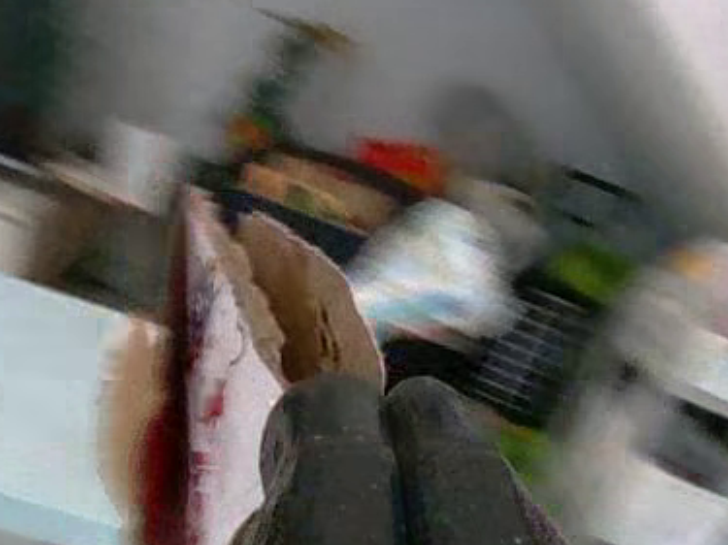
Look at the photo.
The surface at column 431, row 520 and the surface at column 358, row 485 sit about 0.7 centimetres from each other.
The picture puts the surface at column 358, row 485 at a depth of 6.8 centimetres.
From the lens, the surface at column 468, row 480 is about 6.8 centimetres away.
The range from the camera to the surface at column 422, row 478 is 6.9 centimetres.
